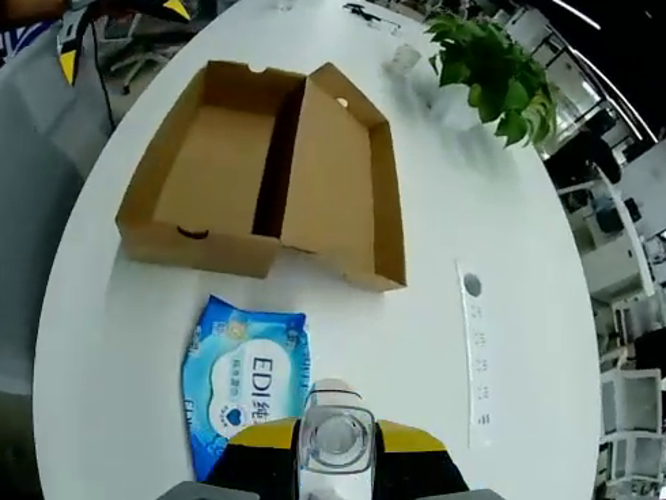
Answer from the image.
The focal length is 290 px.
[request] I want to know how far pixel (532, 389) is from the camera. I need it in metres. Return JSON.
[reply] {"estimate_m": 0.383}
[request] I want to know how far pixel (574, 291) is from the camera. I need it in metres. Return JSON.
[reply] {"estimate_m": 0.578}
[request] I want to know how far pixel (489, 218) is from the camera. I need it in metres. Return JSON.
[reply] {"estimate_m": 0.522}
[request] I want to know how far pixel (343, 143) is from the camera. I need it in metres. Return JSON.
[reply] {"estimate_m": 0.383}
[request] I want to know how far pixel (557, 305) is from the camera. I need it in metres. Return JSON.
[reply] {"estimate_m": 0.513}
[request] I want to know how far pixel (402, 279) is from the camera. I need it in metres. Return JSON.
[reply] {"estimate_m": 0.325}
